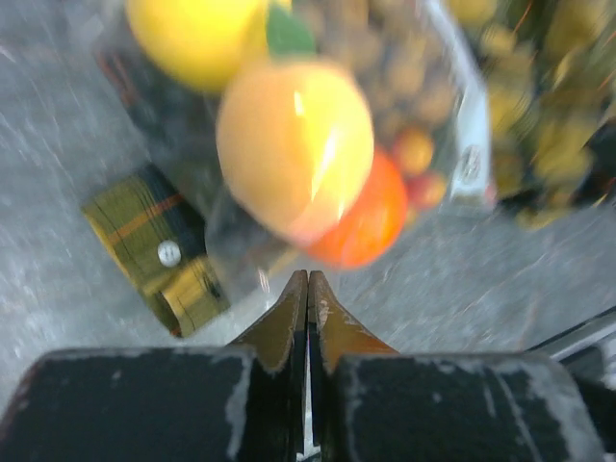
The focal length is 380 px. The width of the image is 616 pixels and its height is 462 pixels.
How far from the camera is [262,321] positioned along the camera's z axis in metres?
0.096

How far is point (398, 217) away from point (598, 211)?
1.299ft

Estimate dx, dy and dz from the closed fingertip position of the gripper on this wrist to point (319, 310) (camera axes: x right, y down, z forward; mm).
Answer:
(4, 3, -46)

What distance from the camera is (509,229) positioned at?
15.23 inches

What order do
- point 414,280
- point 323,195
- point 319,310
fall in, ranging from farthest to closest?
point 414,280
point 323,195
point 319,310

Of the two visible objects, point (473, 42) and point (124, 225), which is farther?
point (473, 42)

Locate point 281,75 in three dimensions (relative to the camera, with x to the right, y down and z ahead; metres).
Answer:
(-0.014, -0.065, 0.157)

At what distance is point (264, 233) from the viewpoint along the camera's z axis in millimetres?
229

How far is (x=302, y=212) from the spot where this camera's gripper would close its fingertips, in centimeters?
3.2

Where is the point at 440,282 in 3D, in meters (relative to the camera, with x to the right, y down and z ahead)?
(0.115, 0.048, 0.342)

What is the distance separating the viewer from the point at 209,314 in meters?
0.220

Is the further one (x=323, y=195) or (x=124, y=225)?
(x=124, y=225)

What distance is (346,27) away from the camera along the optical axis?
0.191m

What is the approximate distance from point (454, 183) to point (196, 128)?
180 millimetres

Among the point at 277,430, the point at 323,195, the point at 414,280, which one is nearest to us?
the point at 277,430

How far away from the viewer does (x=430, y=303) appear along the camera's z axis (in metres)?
0.337

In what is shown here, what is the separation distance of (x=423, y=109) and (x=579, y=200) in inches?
10.85

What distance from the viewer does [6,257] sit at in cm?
20.0

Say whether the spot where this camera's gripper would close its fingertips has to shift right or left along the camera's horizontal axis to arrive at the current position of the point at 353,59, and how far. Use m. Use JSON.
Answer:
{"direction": "right", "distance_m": 0.023}

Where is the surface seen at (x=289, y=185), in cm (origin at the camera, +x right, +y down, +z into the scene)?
(-1.0, -1.9, 15.9)

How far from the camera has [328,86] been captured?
0.162 meters

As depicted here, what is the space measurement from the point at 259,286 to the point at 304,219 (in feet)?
0.364

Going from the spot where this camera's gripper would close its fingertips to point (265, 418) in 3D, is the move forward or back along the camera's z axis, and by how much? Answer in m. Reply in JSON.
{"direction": "back", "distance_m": 0.105}

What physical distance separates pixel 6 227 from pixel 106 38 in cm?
12.1

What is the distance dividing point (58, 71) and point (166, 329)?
0.535 ft

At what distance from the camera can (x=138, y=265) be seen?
0.218 meters

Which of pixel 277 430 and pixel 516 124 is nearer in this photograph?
pixel 277 430
